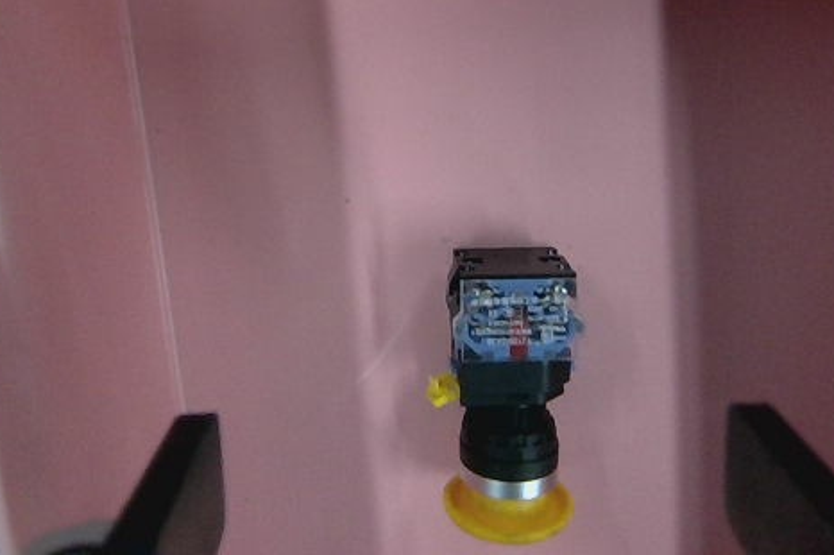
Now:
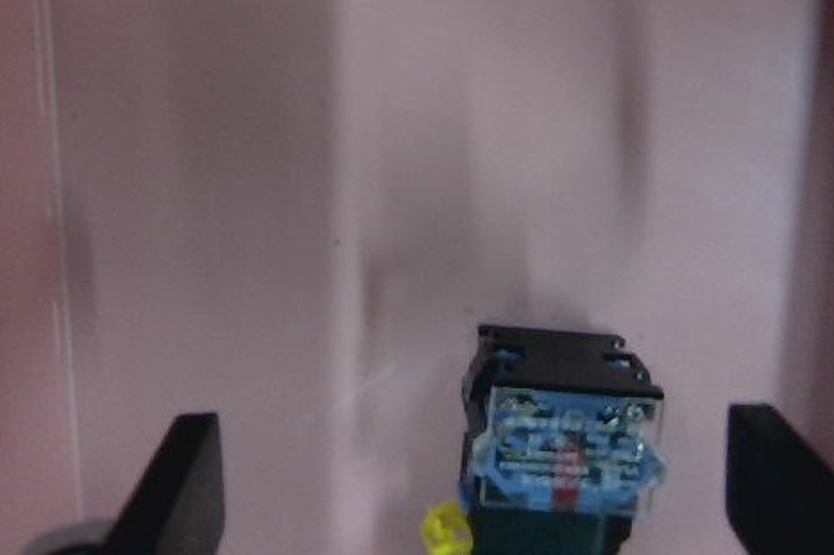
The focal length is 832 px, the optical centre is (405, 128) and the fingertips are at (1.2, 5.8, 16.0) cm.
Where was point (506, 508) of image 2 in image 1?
[479, 363]
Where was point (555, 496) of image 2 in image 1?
[512, 351]
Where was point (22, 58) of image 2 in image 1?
[127, 100]
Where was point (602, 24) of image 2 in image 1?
[514, 32]
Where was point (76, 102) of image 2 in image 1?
[158, 121]
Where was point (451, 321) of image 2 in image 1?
[435, 249]
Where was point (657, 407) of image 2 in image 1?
[573, 283]
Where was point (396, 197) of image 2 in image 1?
[386, 165]
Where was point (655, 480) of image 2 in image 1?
[578, 335]
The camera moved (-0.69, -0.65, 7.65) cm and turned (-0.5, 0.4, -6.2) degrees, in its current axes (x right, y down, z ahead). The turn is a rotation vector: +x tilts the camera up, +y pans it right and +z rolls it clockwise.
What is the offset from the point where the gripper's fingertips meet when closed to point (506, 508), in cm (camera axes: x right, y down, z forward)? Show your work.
Match in image 1: (479, 363)
Lens distortion: small
With the camera's turn undone = (479, 363) rotated by (0.5, -0.4, 6.2) degrees = (448, 361)
Disparity in y = 361 - 508 = -147 px
Pixels from centre = 361 - 128 = 233 px
Depth = (focal length × move down - pixels from centre × move ahead) / disparity = (832 × (-0.65) - 233 × 7.65) / (-147) = (-540.8 - 1782.45) / (-147) = -2323.25 / (-147) = 15.8 cm
Right of the camera = (x - centre x) × depth / focal length = (506 - 405) × 15.8 / 832 = 1.9 cm
Down from the camera = (y - centre y) × depth / focal length = (508 - 128) × 15.8 / 832 = 7.2 cm
From the fingertips = (right, down, depth) - fingertips = (1.9, 7.2, 15.8) - (1.2, 5.8, 16.0) = (0.7, 1.4, -0.2) cm
Is that point where the fingertips would close? maybe
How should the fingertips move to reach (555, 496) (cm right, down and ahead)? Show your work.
Match in image 1: (512, 351)
Lens distortion: small
With the camera's turn undone = (512, 351) rotated by (0.5, -0.4, 6.2) degrees = (482, 353)
Disparity in y = 353 - 496 = -143 px
Pixels from centre = 353 - 128 = 225 px
Depth = (focal length × move down - pixels from centre × move ahead) / disparity = (832 × (-0.65) - 225 × 7.65) / (-143) = (-540.8 - 1721.25) / (-143) = -2262.05 / (-143) = 15.8 cm
Right of the camera = (x - centre x) × depth / focal length = (555 - 405) × 15.8 / 832 = 2.8 cm
Down from the camera = (y - centre y) × depth / focal length = (496 - 128) × 15.8 / 832 = 7.0 cm
From the fingertips = (right, down, depth) - fingertips = (2.8, 7.0, 15.8) - (1.2, 5.8, 16.0) = (1.6, 1.2, -0.2) cm
Is that point where the fingertips would close? maybe
